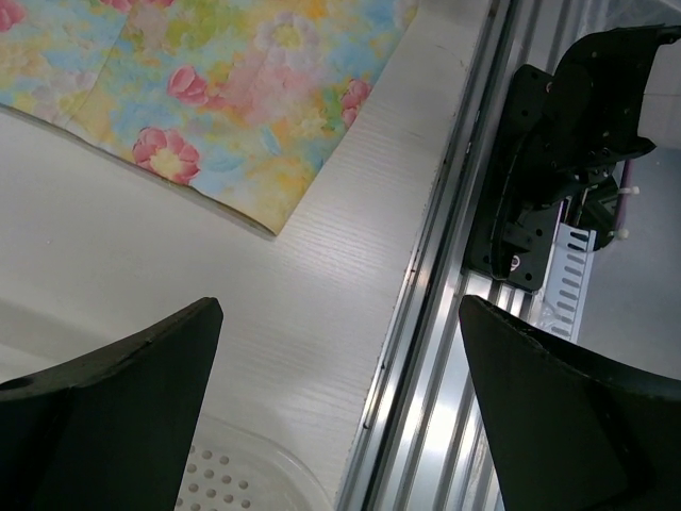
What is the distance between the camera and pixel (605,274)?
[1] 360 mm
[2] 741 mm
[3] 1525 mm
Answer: 1
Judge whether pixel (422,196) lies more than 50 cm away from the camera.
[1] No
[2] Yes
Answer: 1
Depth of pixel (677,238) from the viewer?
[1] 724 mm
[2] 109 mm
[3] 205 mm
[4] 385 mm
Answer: 4
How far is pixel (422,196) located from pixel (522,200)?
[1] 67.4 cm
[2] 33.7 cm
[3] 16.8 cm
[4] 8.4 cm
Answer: 4
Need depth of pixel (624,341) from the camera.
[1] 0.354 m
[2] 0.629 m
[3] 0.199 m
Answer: 1
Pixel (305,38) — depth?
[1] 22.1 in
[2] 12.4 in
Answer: 2
